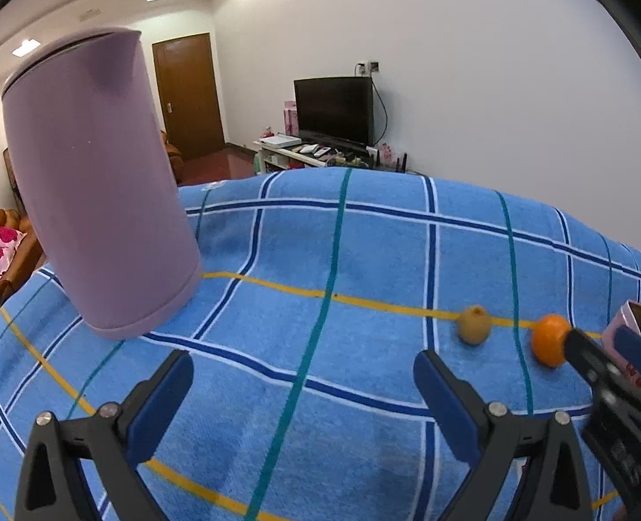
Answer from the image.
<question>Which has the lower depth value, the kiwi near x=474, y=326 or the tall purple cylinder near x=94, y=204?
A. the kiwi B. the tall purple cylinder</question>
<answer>B</answer>
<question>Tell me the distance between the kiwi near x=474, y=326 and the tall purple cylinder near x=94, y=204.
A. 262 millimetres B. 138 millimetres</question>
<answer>A</answer>
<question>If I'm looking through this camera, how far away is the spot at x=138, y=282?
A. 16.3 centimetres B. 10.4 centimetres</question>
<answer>A</answer>
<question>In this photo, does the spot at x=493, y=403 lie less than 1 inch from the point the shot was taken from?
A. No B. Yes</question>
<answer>A</answer>
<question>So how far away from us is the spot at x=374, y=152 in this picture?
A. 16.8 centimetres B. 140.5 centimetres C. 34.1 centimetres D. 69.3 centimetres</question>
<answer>B</answer>
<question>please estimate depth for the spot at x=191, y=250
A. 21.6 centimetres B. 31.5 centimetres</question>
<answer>A</answer>
